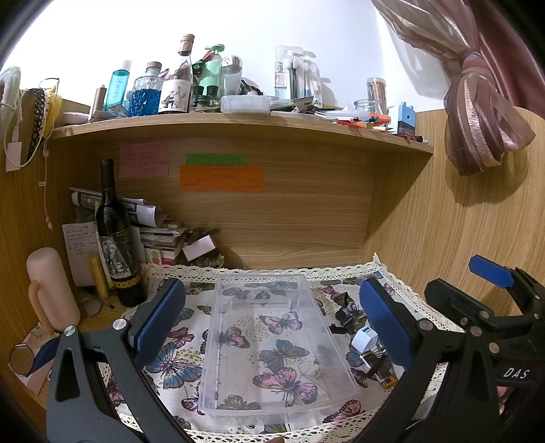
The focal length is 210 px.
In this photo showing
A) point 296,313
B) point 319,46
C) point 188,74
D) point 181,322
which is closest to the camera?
point 188,74

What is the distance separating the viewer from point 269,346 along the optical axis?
0.958ft

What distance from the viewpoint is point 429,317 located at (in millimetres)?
308

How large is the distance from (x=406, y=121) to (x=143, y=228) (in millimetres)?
615

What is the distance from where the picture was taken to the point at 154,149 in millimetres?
431

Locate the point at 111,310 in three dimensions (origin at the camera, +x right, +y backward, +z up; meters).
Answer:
(-0.327, -0.303, -0.183)

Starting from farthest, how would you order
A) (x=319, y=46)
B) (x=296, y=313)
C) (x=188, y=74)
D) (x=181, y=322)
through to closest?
(x=319, y=46)
(x=296, y=313)
(x=181, y=322)
(x=188, y=74)

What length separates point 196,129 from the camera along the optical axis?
310mm

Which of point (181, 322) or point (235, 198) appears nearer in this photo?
point (181, 322)

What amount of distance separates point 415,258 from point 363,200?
0.765 feet

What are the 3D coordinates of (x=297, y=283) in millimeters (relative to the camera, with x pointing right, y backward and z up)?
(49, -398, -123)

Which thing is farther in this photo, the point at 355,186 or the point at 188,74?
the point at 355,186

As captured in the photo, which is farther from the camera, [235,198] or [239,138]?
[235,198]

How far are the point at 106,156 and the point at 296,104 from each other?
49.1 cm

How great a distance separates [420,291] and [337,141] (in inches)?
14.58

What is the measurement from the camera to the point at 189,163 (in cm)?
45.9

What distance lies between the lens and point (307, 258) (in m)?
0.580

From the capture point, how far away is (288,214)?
53.7 cm

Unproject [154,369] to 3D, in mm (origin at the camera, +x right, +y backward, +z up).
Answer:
(-168, -207, -212)

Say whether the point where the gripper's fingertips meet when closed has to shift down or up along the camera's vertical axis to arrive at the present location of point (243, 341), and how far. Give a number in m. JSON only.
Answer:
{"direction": "down", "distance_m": 0.161}

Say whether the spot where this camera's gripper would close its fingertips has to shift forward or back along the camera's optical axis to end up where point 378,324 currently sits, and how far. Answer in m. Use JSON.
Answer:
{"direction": "back", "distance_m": 0.049}

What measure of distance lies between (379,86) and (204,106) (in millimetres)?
441

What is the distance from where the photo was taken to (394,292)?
0.423m

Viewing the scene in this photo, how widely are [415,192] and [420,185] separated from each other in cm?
2.1

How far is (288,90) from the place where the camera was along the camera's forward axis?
409 mm

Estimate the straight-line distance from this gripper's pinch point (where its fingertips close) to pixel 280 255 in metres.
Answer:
0.438

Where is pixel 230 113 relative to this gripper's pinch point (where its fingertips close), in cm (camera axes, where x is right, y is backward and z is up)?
(-5.6, -12.0, 17.8)
